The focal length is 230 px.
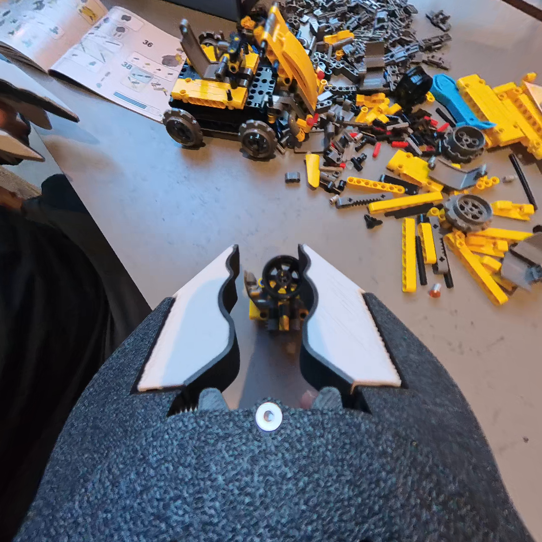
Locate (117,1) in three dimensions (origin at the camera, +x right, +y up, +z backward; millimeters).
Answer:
(-224, 393, -332)

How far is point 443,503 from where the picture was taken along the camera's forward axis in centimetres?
4.0

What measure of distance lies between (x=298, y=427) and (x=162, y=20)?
495 millimetres

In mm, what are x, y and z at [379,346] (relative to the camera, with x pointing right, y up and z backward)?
(35, -24, -73)

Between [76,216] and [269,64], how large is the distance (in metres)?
0.343

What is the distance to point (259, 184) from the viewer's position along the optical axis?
0.239m

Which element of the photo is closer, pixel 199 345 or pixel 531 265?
pixel 199 345

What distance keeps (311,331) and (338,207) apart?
6.99 inches

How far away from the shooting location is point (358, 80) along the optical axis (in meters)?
0.266

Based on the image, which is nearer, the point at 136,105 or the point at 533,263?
the point at 533,263

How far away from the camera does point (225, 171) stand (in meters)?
0.245

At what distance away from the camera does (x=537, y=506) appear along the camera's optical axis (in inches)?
6.22

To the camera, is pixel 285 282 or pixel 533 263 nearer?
pixel 285 282

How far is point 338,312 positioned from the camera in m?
0.086

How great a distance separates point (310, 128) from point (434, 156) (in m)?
0.134

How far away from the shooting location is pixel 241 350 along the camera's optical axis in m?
0.194

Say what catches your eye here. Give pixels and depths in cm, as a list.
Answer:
- small brick sub-assembly [277, 295]: 15.3 cm
- grey table [181, 211]: 23.4 cm

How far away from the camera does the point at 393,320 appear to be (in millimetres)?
83
